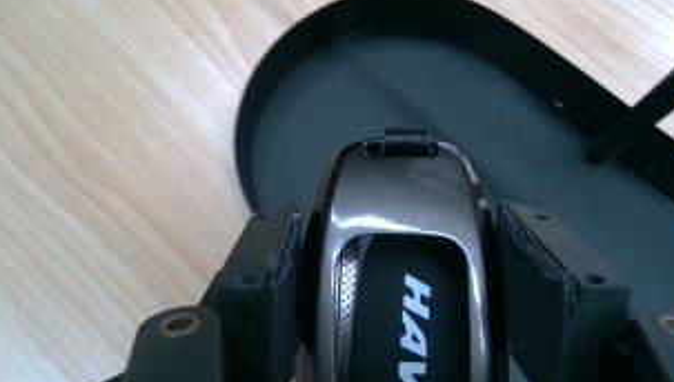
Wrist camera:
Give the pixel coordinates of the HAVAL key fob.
[408, 314]

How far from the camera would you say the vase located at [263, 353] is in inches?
can't see any vase

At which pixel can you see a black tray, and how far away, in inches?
[330, 81], 10.3 inches

